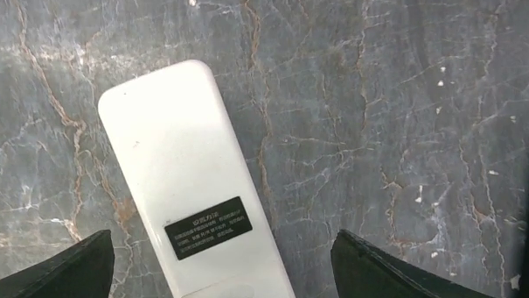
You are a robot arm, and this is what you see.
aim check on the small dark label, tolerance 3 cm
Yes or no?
yes
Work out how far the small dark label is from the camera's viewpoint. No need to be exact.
Looks like 17 cm.
